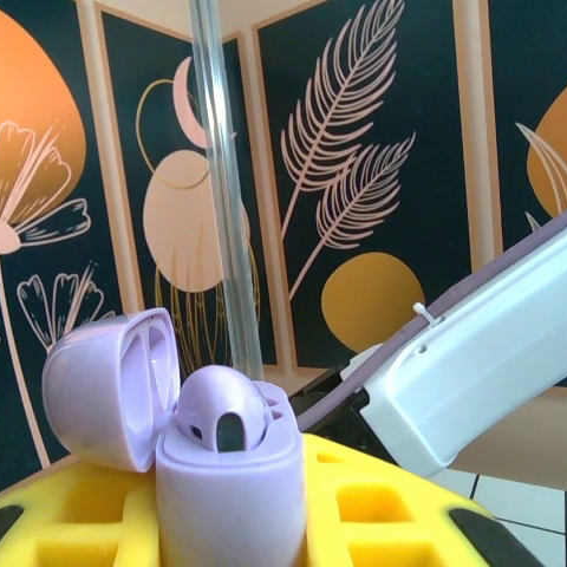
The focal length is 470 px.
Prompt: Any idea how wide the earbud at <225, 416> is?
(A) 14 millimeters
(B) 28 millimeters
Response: A

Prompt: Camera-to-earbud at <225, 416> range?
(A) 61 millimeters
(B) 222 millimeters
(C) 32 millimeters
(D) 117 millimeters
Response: A

